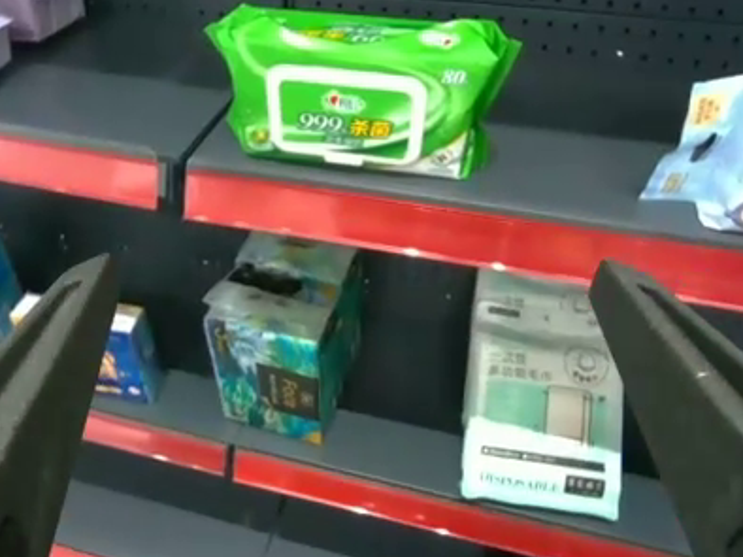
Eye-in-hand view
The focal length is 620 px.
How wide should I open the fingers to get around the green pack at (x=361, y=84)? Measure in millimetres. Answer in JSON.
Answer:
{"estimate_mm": 108}
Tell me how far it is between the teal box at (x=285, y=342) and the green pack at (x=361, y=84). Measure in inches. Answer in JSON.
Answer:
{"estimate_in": 11.6}
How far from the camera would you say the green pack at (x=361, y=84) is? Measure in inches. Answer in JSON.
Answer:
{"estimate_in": 16.8}
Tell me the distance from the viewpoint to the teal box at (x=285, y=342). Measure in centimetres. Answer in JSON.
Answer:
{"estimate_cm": 64.2}
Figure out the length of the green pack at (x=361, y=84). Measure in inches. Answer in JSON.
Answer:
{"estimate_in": 7.4}
